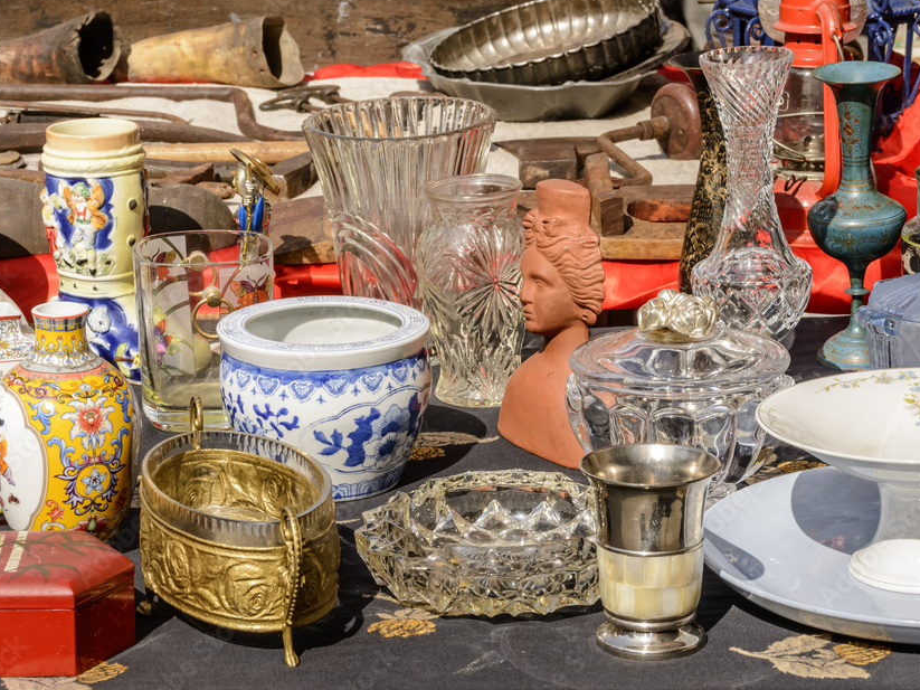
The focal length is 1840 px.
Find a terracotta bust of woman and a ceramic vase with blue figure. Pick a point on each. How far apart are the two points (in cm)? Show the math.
Terracotta bust of woman: pixel (555, 319), depth ≈ 120.0 cm
Ceramic vase with blue figure: pixel (855, 200), depth ≈ 131.8 cm
Difference in the image plane ≈ 24.0 cm
Depth difference = 131.8 − 120.0 = 11.8 cm
Straight-line distance = √(difference in the image plane² + depth difference²) = √(24.0² + 11.8²) = 26.7 cm
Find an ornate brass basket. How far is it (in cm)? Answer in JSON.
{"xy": [238, 530], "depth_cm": 99.4}
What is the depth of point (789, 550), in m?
1.07
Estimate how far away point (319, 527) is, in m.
1.01
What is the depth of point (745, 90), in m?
1.28
